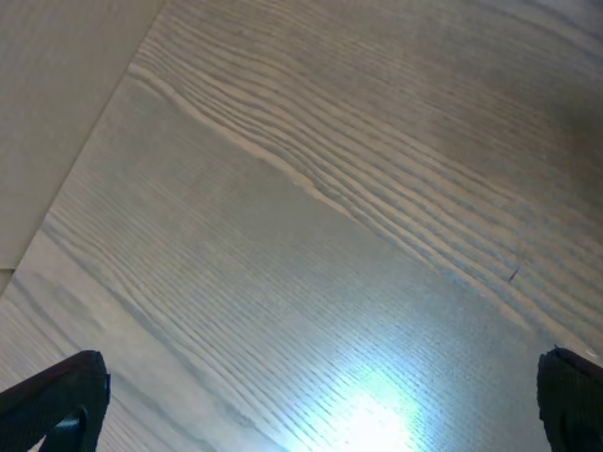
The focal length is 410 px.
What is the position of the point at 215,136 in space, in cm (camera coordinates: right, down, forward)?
(-8.0, -8.4, 39.2)

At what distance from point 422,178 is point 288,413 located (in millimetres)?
221

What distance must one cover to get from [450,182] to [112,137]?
342 mm

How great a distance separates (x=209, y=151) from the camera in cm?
39.3

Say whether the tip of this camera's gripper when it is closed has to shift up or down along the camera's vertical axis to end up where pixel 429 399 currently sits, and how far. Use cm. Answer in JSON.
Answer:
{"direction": "down", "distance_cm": 9.6}

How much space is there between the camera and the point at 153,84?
426 millimetres

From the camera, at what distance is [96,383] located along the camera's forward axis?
0.291 feet

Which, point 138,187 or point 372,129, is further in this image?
point 138,187

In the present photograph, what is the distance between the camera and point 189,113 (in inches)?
15.99

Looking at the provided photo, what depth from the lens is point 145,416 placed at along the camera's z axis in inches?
15.33

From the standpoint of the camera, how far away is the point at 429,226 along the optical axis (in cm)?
31.0

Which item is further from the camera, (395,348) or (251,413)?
(251,413)

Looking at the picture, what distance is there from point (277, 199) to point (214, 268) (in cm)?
8.6

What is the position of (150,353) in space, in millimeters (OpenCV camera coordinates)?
(-141, 120, 394)

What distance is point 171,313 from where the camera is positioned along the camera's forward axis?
390mm

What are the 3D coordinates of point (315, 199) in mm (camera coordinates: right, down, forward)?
(13, -23, 347)

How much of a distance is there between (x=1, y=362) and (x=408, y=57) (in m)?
0.520

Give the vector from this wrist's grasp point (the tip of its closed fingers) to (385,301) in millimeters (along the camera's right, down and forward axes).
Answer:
(59, 26, 222)

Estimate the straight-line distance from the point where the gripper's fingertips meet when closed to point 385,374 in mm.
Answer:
238

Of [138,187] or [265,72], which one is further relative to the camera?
[138,187]

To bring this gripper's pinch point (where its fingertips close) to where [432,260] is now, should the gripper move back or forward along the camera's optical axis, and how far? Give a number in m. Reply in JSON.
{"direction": "forward", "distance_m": 0.211}

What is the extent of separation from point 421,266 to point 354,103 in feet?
0.483

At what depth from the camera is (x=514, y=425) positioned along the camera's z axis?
0.273 meters

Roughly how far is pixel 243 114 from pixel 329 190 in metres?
0.113

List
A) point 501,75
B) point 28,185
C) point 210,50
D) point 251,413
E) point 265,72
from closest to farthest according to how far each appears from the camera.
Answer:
point 501,75
point 251,413
point 265,72
point 210,50
point 28,185

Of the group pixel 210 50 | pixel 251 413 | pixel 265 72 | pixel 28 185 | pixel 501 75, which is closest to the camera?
pixel 501 75

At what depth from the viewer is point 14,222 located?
1.457 feet
